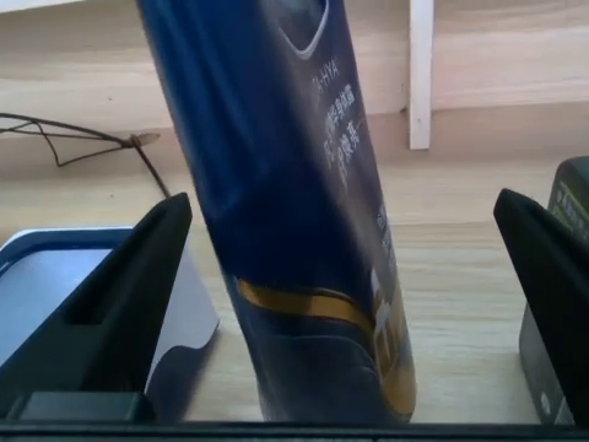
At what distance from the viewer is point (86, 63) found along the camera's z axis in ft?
1.64

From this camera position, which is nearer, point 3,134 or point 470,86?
point 470,86

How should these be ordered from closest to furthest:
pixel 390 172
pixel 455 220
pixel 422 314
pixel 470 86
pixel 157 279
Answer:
pixel 157 279, pixel 422 314, pixel 455 220, pixel 390 172, pixel 470 86

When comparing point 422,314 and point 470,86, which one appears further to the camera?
point 470,86

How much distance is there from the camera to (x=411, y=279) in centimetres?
22.8

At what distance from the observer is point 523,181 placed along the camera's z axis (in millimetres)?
290

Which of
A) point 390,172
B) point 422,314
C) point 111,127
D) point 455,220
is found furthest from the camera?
point 111,127

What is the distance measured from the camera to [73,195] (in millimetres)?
405

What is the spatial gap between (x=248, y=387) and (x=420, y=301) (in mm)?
99

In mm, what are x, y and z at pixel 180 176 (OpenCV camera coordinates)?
(-111, -44, 401)

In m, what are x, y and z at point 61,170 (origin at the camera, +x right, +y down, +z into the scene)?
(-0.264, -0.058, 0.471)

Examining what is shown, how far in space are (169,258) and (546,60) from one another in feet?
1.38

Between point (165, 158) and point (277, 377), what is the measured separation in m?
0.39

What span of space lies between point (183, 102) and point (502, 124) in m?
0.38

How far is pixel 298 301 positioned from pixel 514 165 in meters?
0.29

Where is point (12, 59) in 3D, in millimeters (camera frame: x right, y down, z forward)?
(-349, -201, 516)

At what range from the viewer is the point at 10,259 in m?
0.19

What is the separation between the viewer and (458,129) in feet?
1.24

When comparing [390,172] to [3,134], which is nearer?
[390,172]

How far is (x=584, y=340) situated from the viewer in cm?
7.8

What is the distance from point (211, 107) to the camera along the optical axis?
0.223 feet

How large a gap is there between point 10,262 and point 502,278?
0.25 metres

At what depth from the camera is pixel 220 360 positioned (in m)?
0.20
